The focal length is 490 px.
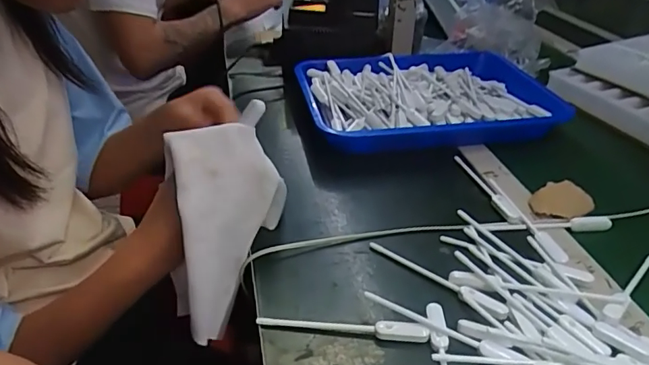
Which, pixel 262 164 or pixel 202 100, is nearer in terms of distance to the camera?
pixel 262 164

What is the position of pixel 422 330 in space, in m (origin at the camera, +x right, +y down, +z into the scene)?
(0.080, 0.121, 0.402)

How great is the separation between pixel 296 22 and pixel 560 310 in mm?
614

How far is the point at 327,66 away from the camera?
797 mm

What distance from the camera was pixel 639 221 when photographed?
0.538 m

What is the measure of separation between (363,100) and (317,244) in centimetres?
28.1

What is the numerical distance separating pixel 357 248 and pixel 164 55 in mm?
702

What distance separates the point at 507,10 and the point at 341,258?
697 millimetres

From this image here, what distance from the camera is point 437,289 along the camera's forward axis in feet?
1.466

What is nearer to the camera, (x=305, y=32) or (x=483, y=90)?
(x=483, y=90)

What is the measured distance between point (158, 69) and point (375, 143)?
61.5cm

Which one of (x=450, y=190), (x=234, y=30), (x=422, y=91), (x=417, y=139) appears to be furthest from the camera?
(x=234, y=30)

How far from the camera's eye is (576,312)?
0.418 metres

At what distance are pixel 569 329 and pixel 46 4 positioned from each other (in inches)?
19.45

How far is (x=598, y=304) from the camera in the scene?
41.6 cm

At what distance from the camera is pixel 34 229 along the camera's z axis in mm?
481

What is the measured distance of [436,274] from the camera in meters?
0.457

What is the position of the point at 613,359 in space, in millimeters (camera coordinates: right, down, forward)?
(222, 136, 378)

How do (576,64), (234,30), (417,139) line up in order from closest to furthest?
(417,139)
(576,64)
(234,30)

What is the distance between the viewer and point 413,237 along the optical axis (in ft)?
1.691

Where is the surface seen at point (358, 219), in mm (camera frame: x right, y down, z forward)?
(37, 40, 538)

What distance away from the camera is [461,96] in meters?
0.699

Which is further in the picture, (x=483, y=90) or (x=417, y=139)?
(x=483, y=90)
